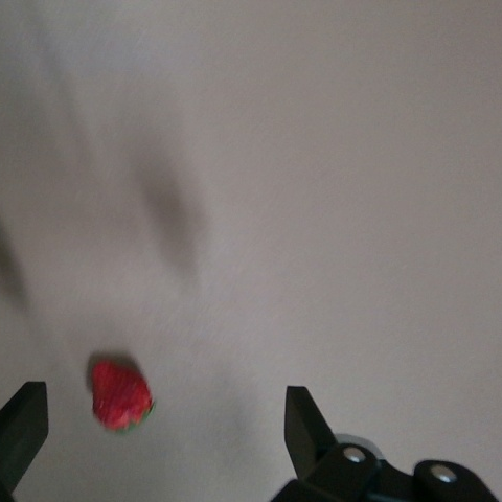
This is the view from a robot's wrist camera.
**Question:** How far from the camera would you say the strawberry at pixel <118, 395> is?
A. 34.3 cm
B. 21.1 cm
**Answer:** B

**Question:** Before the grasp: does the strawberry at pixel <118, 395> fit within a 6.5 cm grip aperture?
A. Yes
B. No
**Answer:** A

